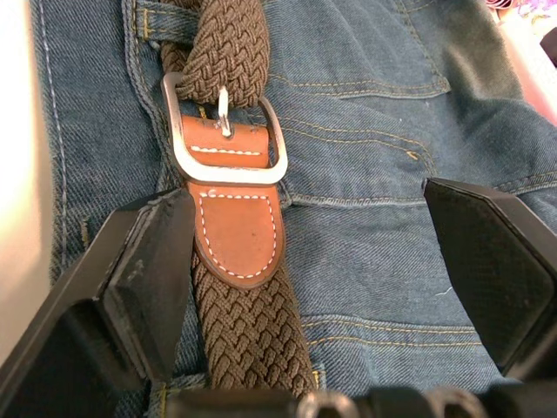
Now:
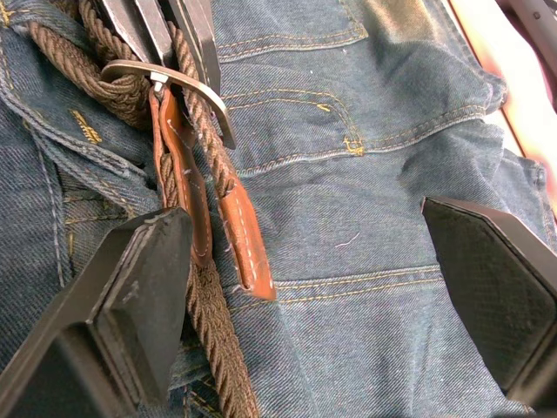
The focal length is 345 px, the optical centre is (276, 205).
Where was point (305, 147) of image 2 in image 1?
[395, 191]
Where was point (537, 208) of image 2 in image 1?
out of view
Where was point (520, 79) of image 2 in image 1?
out of view
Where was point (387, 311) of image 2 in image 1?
[471, 372]
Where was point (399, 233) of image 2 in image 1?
hidden
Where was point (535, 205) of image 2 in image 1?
out of view
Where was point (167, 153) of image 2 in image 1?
moved
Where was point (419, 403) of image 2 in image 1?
out of view
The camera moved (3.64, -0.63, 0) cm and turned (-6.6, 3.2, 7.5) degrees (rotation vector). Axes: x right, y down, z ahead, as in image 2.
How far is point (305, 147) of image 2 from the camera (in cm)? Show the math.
In image 1: (395, 191)
Lens distortion: small
With the camera's turn undone = (395, 191) rotated by (6.6, -3.2, -7.5) degrees = (370, 137)
Parallax in x = 370 - 305 = 65 px
Pixels from centre = 370 - 276 = 94 px
Depth = (focal length × move right - pixels from centre × move ahead) / parallax = (345 × 3.64 - 94 × 0) / 65 = (1255.8 - 0) / 65 = 1255.8 / 65 = 19.3 cm
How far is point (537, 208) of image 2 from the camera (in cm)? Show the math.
In image 1: out of view, so can't triangulate
Depth by eye ≈ 30.8 cm
